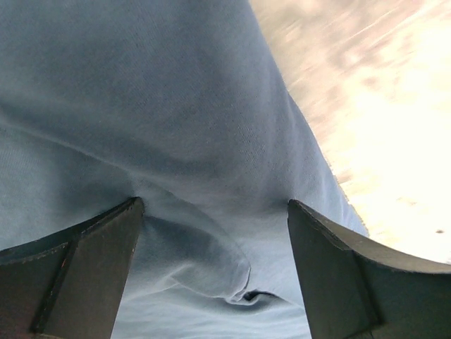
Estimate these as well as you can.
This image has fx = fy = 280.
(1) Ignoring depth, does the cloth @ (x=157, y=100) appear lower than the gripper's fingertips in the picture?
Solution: no
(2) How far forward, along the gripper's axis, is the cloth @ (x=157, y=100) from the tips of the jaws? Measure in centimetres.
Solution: around 0.9 cm
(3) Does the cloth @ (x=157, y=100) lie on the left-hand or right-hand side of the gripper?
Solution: left
